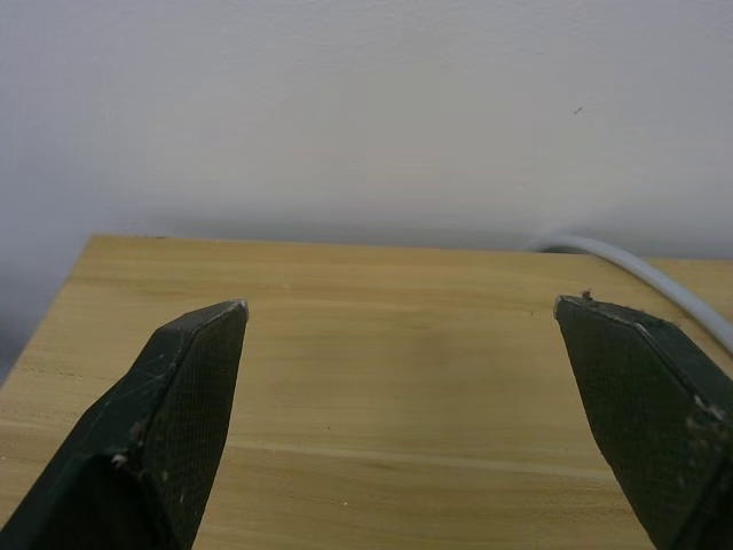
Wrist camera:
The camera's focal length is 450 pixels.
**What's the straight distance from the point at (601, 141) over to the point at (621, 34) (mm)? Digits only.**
47

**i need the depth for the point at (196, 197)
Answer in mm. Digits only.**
258

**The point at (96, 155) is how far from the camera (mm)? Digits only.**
249

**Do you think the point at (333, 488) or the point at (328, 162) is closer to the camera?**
point at (333, 488)

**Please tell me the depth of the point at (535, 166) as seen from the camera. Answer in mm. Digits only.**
218

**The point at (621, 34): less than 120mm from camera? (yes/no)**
no

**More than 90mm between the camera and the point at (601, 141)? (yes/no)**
yes

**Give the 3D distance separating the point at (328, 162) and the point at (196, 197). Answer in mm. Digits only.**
83

